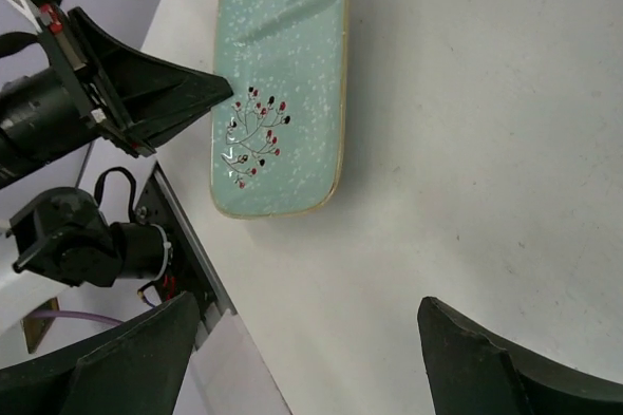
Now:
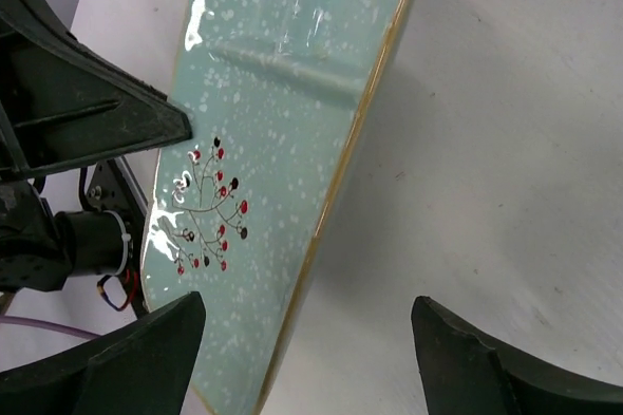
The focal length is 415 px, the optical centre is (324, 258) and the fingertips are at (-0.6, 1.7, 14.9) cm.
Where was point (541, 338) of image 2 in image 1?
[510, 285]
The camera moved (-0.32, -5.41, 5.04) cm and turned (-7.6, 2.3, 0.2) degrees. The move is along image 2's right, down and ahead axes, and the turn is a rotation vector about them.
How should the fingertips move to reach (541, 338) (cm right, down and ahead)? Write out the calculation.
Same point in image 1: (510, 285)
Lens distortion: small
With the camera's turn undone = (510, 285) rotated by (7.6, -2.3, -0.2) degrees = (490, 229)
Shift in y = 229 - 338 = -109 px
Pixels from centre = 229 - 258 = -29 px
Depth = (focal length * move down - pixels from centre * move ahead) / shift = (415 * (-5.41) - (-29) * 5.04) / (-109) = (-2245.15 - (-146.16)) / (-109) = -2098.99 / (-109) = 19.3 cm
Right of the camera = (x - centre x) * depth / focal length = (541 - 324) * 19.3 / 415 = 10.1 cm
Down from the camera = (y - centre y) * depth / focal length = (338 - 258) * 19.3 / 415 = 3.7 cm
From the fingertips = (right, down, depth) - fingertips = (10.1, 3.7, 19.3) - (-0.6, 1.7, 14.9) = (10.7, 2.0, 4.4) cm
Between the fingers? no
